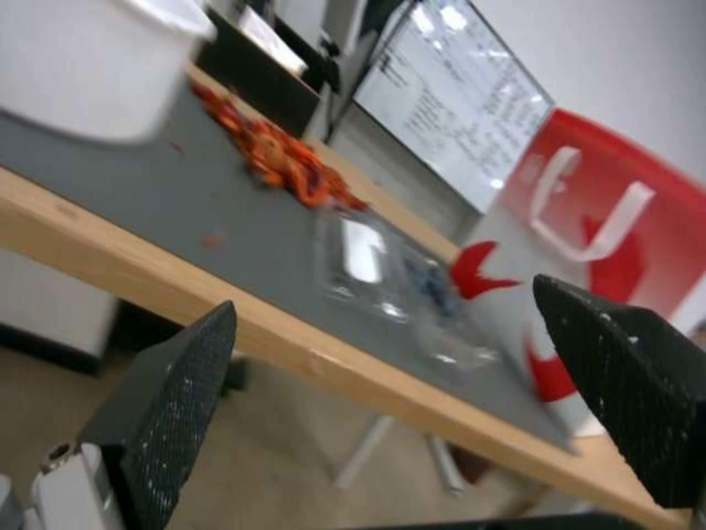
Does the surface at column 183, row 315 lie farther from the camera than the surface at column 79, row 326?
No
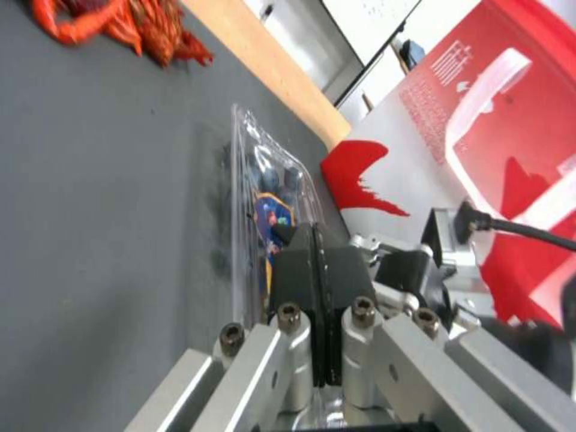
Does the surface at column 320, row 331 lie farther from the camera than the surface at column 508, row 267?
No
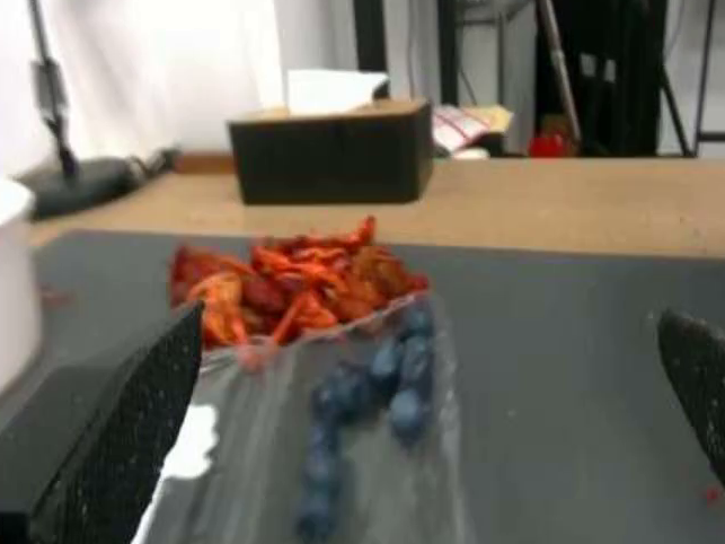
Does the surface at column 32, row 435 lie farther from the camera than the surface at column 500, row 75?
No
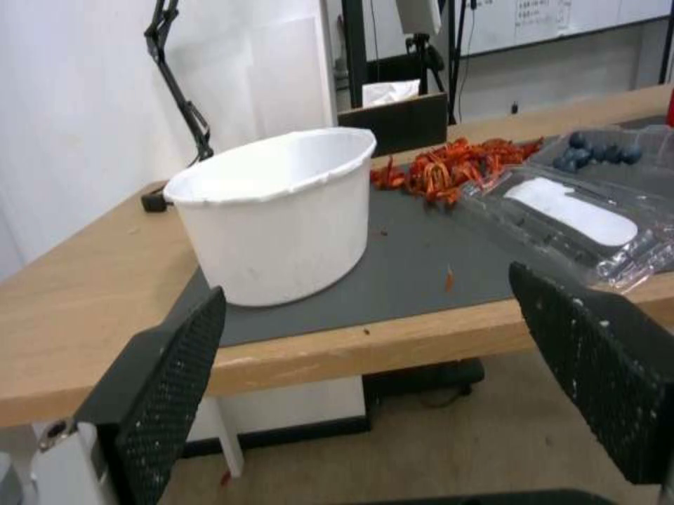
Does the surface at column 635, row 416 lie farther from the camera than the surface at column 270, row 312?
No
